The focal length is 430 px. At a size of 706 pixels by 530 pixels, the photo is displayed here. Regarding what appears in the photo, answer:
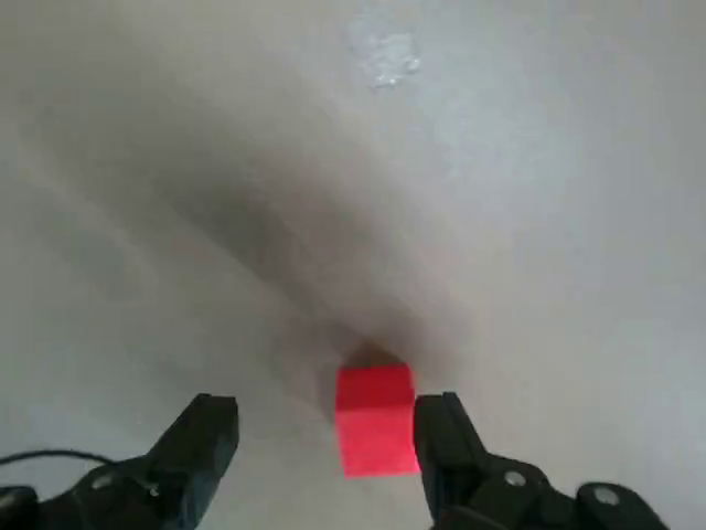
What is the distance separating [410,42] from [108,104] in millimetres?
125

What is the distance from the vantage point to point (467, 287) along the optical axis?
19.7 centimetres

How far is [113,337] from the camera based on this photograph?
20.3 cm

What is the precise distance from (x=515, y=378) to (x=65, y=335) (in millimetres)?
219

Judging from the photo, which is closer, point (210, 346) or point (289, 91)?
point (289, 91)

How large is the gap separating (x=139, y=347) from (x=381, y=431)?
0.121 meters

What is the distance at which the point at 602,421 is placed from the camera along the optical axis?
21.8cm

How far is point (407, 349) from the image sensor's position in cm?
20.5

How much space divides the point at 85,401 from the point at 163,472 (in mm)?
151

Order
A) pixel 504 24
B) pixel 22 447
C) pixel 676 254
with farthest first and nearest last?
pixel 22 447, pixel 676 254, pixel 504 24

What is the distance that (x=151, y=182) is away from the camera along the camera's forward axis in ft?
0.599

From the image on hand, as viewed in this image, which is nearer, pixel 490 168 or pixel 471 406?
pixel 490 168

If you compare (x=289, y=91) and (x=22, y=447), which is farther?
(x=22, y=447)

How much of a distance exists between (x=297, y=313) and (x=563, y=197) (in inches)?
5.11

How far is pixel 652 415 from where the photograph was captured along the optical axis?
0.218 metres

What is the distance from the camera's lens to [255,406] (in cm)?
21.4

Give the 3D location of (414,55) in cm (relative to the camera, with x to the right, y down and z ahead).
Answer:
(2.3, -8.5, 17.0)

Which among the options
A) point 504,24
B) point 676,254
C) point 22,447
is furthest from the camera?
point 22,447

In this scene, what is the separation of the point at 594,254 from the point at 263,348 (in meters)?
0.160

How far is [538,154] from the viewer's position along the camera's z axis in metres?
0.181

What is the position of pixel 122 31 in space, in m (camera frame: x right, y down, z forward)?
(-0.092, -0.094, 0.166)

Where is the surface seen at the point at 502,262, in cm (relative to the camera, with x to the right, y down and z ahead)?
(6.6, -0.3, 19.4)

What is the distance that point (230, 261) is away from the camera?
193mm
